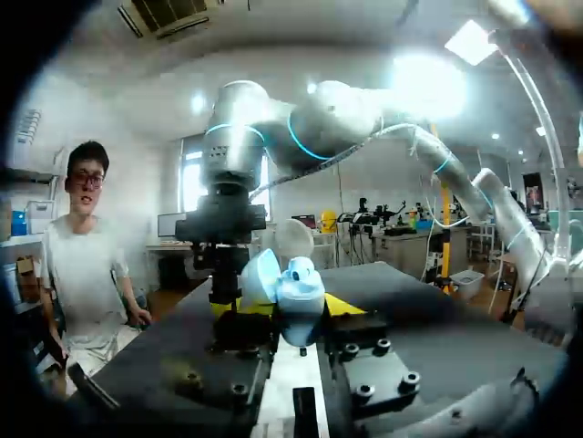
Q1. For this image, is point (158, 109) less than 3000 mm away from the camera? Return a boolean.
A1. true

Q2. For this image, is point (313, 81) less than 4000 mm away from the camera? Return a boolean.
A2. true

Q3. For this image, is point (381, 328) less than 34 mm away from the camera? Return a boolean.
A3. false

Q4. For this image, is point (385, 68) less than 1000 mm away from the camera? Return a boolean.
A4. false

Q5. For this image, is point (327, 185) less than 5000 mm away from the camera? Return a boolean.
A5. true

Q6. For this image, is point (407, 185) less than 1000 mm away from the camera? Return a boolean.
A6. false

